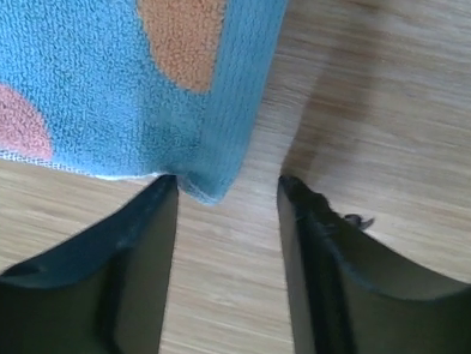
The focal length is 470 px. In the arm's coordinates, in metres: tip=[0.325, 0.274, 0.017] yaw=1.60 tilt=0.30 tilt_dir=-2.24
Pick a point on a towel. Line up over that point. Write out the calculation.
Towel: at (70, 1)
Spot straight below the gripper: (226, 183)
Error right in the picture ≈ -0.038 m
Error up in the picture ≈ 0.059 m
Picture right, in the arm's axes = (cos(yaw), sin(yaw)) = (cos(1.60), sin(1.60)) = (-0.029, 1.000)
Picture up, in the arm's axes = (-sin(yaw), cos(yaw)) = (-1.000, -0.029)
Move = error right × picture right + error up × picture up = -0.038 × (-0.029, 1.000) + 0.059 × (-1.000, -0.029) = (-0.058, -0.040) m
Goal = tip + move = (0.325, 0.274) + (-0.058, -0.040) = (0.267, 0.234) m
Distance to move = √((-0.058)² + (-0.040)²) = 0.070 m
Lined up before moving (within 0.02 m)? 0.070 ≥ 0.02, so no
